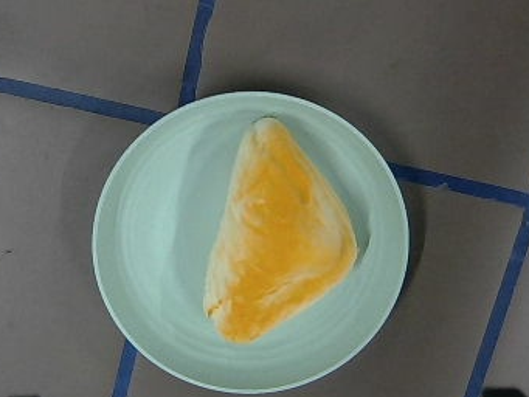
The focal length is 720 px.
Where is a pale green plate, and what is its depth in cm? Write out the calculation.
Location: (160, 208)
Opposite edges: (93, 242), (407, 242)
Apparent span = 407 - 93 = 314 px
Physical span ≈ 19.6 cm
Distance = focal length * physical span / apparent span = 720 * 19.6 / 314 = 44.9 cm
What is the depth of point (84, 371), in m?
0.49
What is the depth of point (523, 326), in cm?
48.0
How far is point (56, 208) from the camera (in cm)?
46.6
